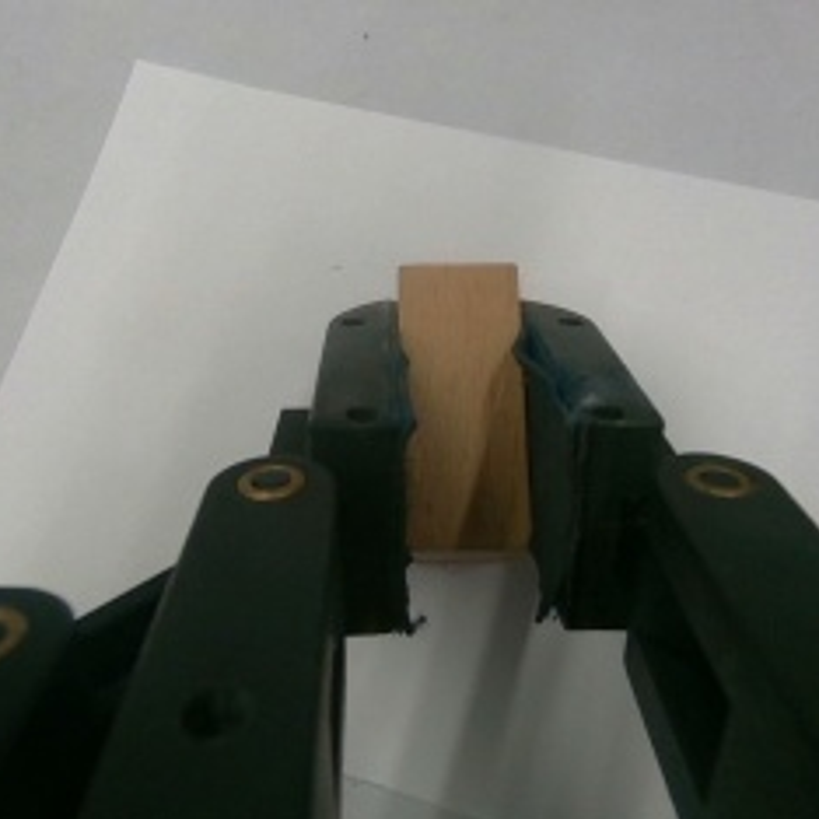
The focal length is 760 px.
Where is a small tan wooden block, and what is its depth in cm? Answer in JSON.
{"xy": [460, 299], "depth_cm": 10.2}
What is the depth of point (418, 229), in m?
0.122
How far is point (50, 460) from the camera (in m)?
0.118
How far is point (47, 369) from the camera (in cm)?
12.2
